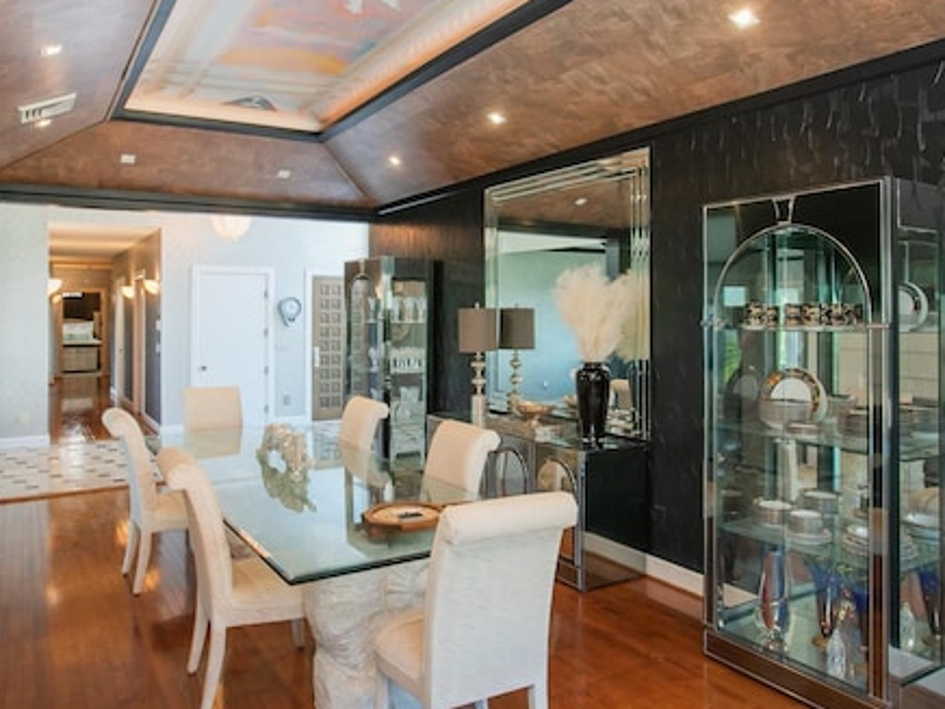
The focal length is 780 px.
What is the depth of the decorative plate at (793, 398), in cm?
328.1
